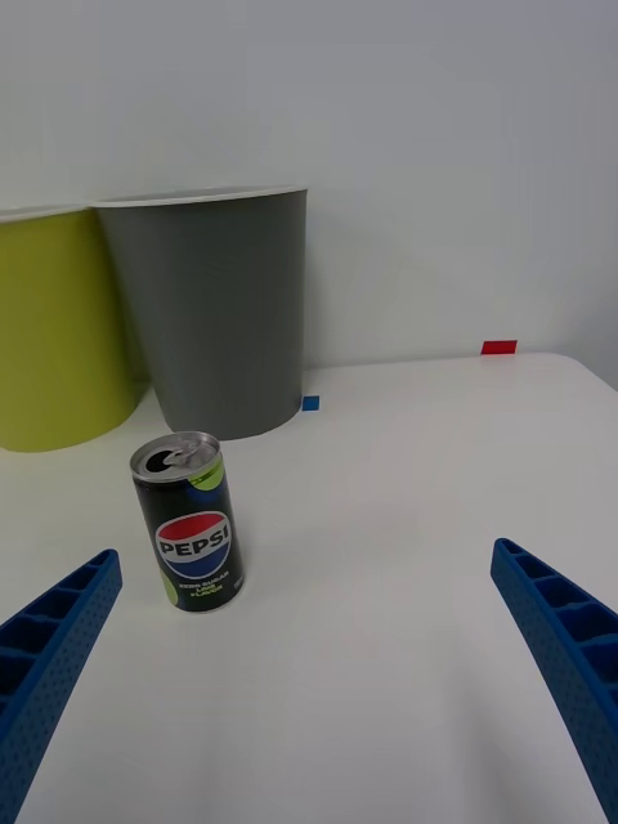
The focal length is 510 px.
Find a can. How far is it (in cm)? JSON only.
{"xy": [183, 493], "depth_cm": 27.5}
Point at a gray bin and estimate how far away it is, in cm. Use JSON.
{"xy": [215, 304], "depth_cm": 44.2}
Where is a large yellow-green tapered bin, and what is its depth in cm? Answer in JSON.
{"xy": [63, 350], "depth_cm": 48.9}
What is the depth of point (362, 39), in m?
0.501
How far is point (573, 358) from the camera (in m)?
0.667
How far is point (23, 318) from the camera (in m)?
0.457
